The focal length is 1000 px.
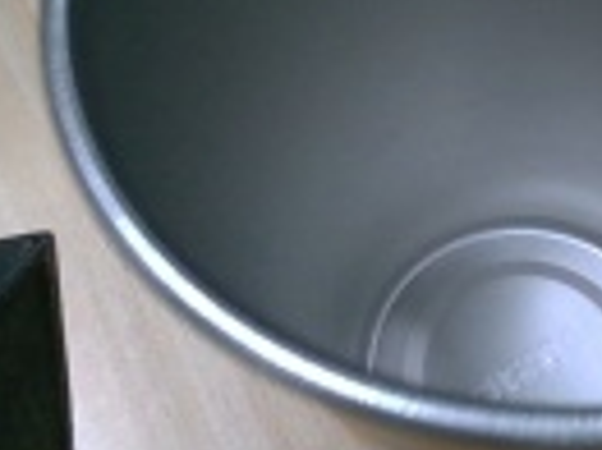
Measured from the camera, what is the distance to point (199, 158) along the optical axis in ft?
0.365

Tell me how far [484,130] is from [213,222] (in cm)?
5.7

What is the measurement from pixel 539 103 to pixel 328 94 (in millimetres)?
35

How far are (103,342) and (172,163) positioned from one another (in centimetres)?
10.1

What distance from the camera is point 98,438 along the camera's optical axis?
0.616 feet

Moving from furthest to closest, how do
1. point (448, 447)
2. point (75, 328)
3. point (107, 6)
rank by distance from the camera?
point (75, 328), point (107, 6), point (448, 447)

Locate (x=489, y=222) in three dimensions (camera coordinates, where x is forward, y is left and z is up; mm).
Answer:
(168, -32, 0)

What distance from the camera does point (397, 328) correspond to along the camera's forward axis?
16.7 centimetres

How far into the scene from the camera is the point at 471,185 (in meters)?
0.162

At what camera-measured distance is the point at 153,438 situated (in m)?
0.186

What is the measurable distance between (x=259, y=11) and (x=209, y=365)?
0.089m

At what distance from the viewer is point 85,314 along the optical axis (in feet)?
0.655

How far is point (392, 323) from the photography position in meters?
0.167

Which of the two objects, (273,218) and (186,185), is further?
(273,218)

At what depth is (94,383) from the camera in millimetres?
193

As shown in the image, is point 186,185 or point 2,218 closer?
point 186,185

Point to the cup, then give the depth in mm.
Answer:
(567,61), 141 mm

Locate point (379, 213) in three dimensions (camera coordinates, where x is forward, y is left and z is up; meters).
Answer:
(0.158, -0.013, 0.002)
